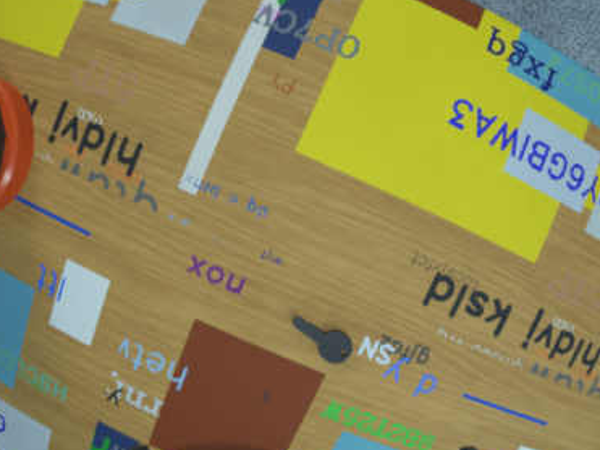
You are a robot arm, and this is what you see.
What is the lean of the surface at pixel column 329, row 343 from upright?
89 degrees.
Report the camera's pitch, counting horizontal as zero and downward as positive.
85 degrees.
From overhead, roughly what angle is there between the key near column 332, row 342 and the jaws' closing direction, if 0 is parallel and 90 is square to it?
35 degrees.
